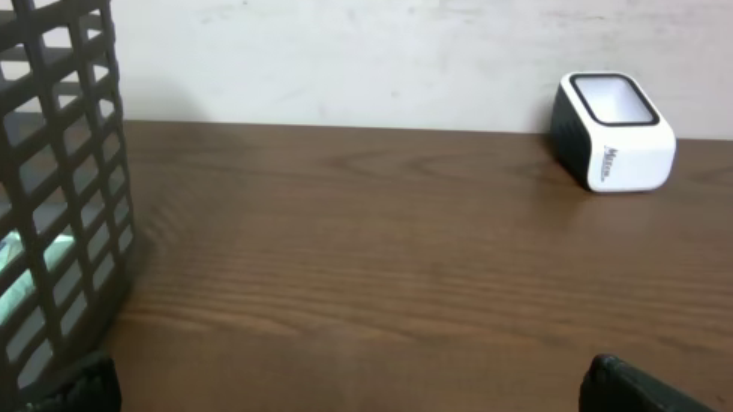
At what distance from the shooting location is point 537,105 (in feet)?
1.976

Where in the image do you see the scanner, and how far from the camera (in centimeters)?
(615, 134), 47.0 centimeters

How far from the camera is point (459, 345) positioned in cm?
31.9

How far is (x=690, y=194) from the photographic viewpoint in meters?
0.499

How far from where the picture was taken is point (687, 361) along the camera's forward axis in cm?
31.5

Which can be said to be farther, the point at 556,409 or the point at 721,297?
the point at 721,297

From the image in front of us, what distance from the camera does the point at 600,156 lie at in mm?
474

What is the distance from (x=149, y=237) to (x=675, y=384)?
1.296ft

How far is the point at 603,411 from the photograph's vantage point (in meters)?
0.090

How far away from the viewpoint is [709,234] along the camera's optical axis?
43.9 centimetres

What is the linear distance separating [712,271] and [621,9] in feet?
1.010

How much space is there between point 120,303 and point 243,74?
34.5 cm

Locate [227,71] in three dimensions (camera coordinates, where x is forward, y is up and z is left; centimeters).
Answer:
(59.1, 16.5, 17.1)

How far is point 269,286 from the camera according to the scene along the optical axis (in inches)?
14.15

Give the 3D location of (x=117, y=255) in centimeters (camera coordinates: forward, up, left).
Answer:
(30.9, -3.2, 16.2)

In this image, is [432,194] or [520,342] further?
[432,194]

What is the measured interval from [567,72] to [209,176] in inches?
16.79

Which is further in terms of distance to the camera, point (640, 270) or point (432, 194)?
point (432, 194)
